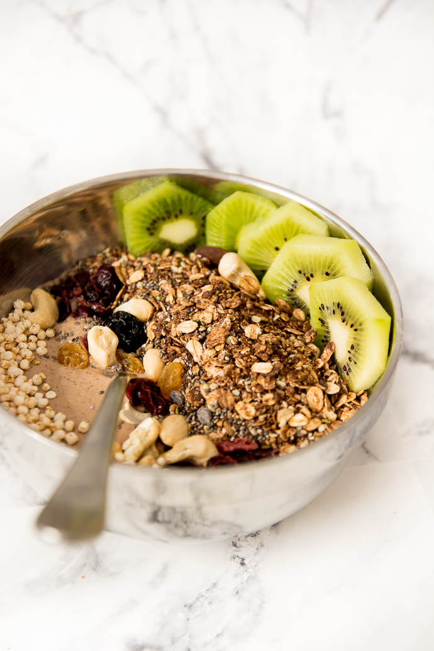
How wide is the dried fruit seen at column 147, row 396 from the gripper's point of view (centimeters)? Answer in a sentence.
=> In reality, the dried fruit seen at column 147, row 396 is 1.1 centimetres wide.
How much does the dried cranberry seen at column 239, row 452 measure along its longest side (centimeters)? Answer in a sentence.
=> The longest measurement of the dried cranberry seen at column 239, row 452 is around 2.4 centimetres.
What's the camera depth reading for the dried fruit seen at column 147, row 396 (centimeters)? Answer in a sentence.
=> From where the picture was taken, the dried fruit seen at column 147, row 396 is about 37.4 centimetres away.
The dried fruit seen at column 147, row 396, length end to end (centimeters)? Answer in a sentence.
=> Based on the photo, the length of the dried fruit seen at column 147, row 396 is estimated at 1.9 centimetres.
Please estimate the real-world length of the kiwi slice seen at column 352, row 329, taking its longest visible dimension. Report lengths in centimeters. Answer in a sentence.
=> The physical length of the kiwi slice seen at column 352, row 329 comes to roughly 4.3 centimetres.
